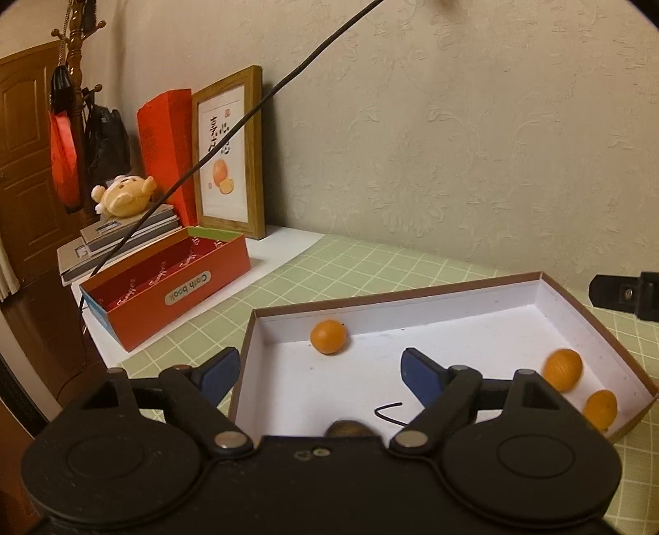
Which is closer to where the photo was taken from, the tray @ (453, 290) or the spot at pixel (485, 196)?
the tray @ (453, 290)
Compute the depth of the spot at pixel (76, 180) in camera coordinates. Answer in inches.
29.9 in
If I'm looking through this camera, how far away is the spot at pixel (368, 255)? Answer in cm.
44.2 cm
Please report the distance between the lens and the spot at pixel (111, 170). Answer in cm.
87.2 cm
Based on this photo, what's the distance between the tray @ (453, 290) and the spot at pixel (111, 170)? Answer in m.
1.145 m
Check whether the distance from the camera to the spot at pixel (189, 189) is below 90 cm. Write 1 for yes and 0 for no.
1
